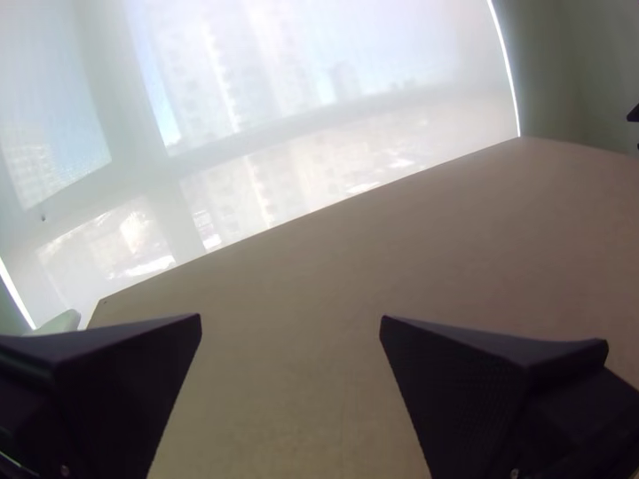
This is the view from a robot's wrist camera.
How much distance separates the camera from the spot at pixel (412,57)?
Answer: Roughly 30.9 in.
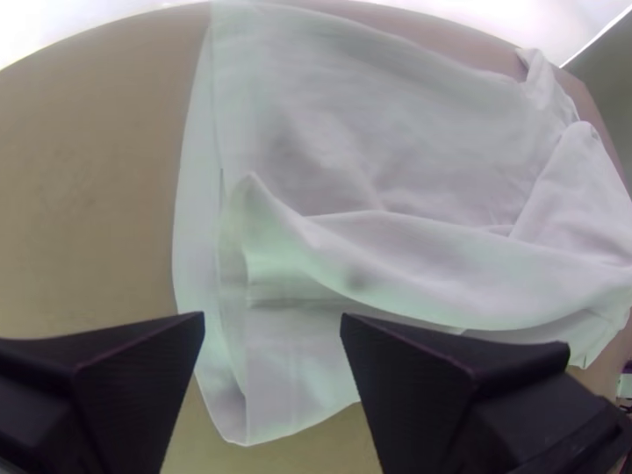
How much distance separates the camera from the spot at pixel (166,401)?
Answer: Roughly 2.8 in.
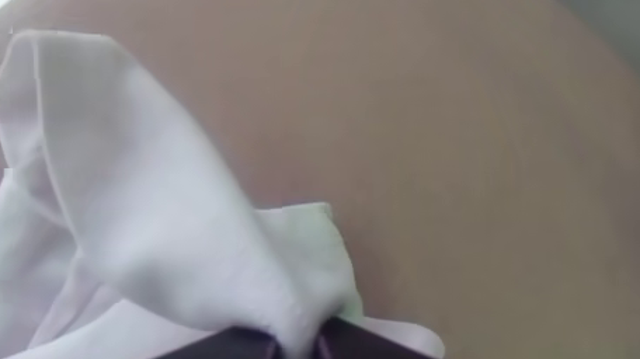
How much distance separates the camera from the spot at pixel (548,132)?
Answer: Roughly 17.0 in.
